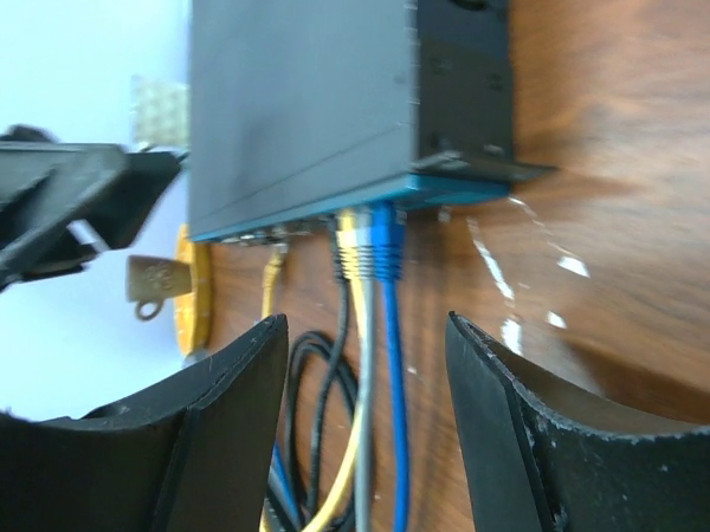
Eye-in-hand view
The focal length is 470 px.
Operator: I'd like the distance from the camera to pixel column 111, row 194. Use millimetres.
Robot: Approx. 285 millimetres
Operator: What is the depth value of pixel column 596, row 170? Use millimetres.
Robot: Approx. 132 millimetres
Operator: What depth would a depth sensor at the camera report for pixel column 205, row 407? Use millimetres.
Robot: Approx. 76 millimetres
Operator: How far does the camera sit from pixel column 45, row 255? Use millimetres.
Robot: Approx. 263 millimetres
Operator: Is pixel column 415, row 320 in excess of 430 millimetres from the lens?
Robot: No
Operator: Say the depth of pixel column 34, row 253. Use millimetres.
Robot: Approx. 236 millimetres
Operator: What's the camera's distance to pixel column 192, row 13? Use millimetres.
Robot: Approx. 501 millimetres
